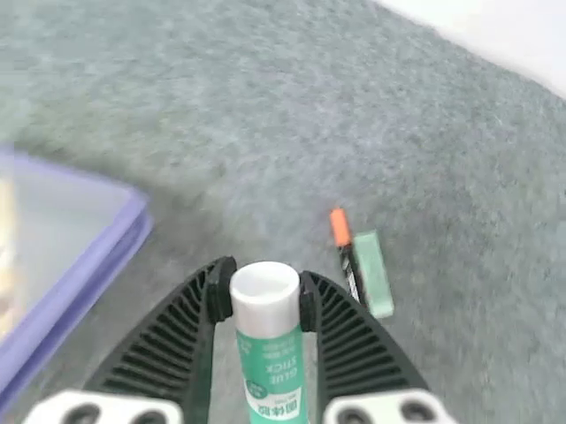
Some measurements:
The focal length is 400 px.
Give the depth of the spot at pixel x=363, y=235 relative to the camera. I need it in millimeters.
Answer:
301 mm.
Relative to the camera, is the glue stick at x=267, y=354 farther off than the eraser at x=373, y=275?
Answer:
No.
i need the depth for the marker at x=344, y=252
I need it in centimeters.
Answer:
29.7 cm.
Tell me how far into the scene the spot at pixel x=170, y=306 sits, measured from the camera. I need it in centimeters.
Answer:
10.5 cm.
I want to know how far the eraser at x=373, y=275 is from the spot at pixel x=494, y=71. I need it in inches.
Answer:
7.9 in.
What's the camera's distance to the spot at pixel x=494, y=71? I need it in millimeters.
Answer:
335 mm.
